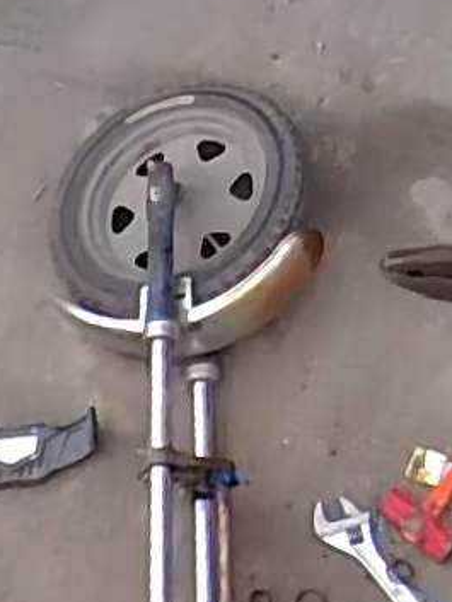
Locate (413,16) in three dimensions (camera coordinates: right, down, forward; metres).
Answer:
(0.319, -0.485, 1.574)

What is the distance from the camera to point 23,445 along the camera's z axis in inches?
54.59

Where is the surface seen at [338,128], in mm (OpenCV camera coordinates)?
(183, -281, 1540)

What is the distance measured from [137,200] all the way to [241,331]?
292 mm

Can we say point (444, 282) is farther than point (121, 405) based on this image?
No

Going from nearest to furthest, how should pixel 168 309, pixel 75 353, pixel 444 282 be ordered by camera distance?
pixel 444 282
pixel 168 309
pixel 75 353

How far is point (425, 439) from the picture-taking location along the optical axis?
133.7cm

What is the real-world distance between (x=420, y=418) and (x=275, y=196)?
0.372 metres

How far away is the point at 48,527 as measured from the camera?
134.9 centimetres

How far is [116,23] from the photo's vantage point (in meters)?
1.666

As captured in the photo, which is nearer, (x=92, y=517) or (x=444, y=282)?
(x=444, y=282)

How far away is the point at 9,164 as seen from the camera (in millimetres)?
1638

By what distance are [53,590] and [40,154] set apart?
70.6 cm

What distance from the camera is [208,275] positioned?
4.379 ft

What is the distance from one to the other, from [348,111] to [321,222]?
192 mm

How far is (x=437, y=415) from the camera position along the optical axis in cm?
134.4

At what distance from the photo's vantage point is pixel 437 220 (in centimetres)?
153.8

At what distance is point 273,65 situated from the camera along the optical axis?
164.2 cm

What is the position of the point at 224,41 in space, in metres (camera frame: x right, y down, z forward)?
(-0.005, -0.463, 1.683)

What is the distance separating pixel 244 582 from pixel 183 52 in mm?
897

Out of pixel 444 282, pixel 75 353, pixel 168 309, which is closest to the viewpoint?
pixel 444 282

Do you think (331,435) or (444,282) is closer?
(444,282)

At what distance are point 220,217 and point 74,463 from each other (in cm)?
39.6
